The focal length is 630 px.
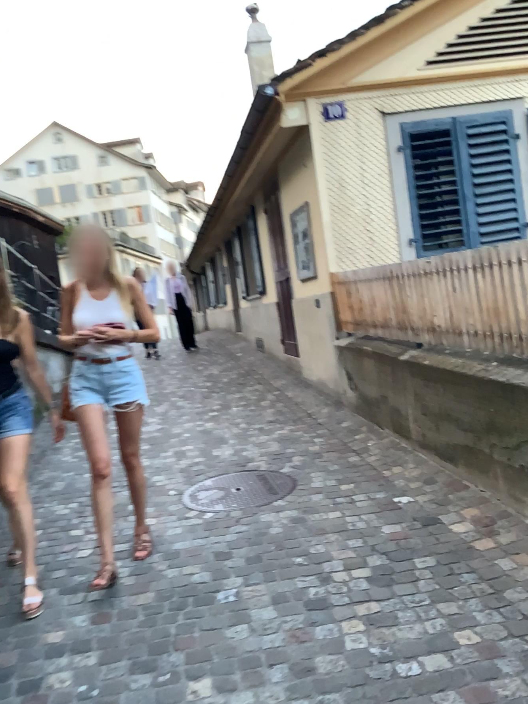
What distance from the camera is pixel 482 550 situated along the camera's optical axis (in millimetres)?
2869

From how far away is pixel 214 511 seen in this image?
12.1 feet

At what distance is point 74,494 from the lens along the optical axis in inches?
167

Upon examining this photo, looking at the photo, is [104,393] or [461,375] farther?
[461,375]

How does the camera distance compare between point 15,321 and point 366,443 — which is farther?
point 366,443

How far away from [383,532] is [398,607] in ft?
2.22

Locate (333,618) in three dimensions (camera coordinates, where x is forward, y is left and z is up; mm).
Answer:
(2455, -266, -1024)

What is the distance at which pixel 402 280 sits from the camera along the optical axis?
4268 mm

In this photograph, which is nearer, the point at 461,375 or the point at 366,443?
the point at 461,375

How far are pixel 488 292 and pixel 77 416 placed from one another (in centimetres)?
219

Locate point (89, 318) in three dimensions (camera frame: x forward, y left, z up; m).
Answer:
(3.10, 0.86, 0.16)

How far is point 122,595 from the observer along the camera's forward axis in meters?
2.80

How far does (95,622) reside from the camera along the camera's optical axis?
8.55 ft

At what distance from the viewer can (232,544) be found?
3206mm

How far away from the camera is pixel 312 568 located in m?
2.87

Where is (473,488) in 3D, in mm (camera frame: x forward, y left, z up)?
(3548, -1160, -755)

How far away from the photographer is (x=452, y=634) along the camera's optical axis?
2295mm

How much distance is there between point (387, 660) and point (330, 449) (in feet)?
8.33

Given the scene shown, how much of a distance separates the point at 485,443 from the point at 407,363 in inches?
36.0

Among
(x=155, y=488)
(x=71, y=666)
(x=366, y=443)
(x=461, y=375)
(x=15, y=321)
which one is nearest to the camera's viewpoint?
(x=71, y=666)

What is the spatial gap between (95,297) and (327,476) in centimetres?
192

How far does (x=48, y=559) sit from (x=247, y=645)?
4.51 feet

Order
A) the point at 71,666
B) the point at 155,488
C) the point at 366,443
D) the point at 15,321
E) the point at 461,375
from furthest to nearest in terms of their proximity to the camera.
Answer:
the point at 366,443 > the point at 155,488 > the point at 461,375 > the point at 15,321 > the point at 71,666
